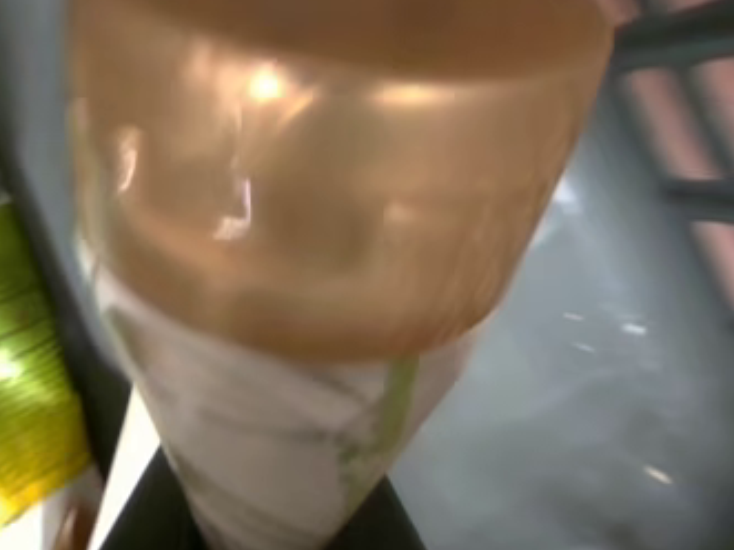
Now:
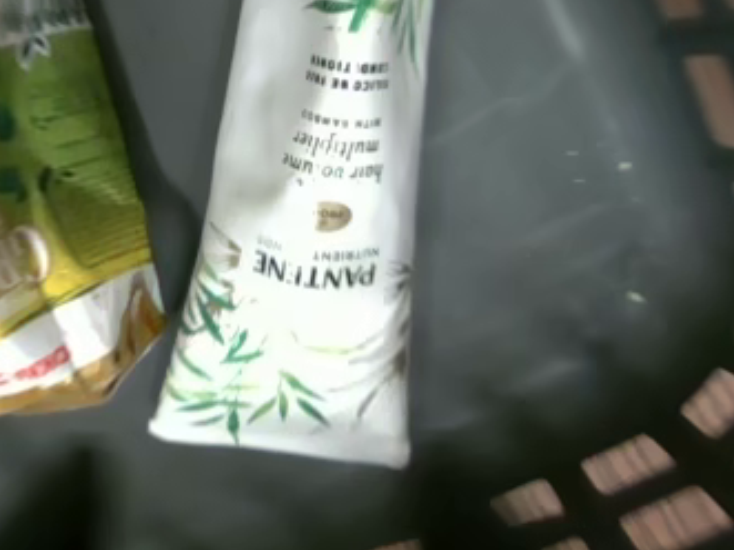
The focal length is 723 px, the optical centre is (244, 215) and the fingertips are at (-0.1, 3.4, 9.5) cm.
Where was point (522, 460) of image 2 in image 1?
out of view
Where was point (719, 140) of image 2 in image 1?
out of view
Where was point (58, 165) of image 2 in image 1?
out of view
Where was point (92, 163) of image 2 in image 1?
[13, 361]
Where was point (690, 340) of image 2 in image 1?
[725, 527]
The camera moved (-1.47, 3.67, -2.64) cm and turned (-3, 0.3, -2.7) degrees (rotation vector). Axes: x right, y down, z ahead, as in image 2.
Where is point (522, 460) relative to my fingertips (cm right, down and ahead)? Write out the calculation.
Match in image 1: out of view, so can't triangulate
Estimated depth: about 21.8 cm
Right of the camera = (x - centre x) * depth / focal length = (522 - 244) * 21.8 / 723 = 8.4 cm
Down from the camera = (y - centre y) * depth / focal length = (460 - 215) * 21.8 / 723 = 7.4 cm
Offset = (right, down, depth) - fingertips = (8.4, 7.4, 21.8) - (-0.1, 3.4, 9.5) = (8.5, 4.0, 12.3) cm
Between the fingers? no
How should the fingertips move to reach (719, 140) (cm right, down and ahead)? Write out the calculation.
Match in image 1: out of view, so can't triangulate
Estimated depth: about 18.3 cm
Right of the camera: about 12.2 cm
Down from the camera: about -1.9 cm
Offset = (right, down, depth) - fingertips = (12.2, -1.9, 18.3) - (-0.1, 3.4, 9.5) = (12.3, -5.3, 8.8) cm
Between the fingers? no
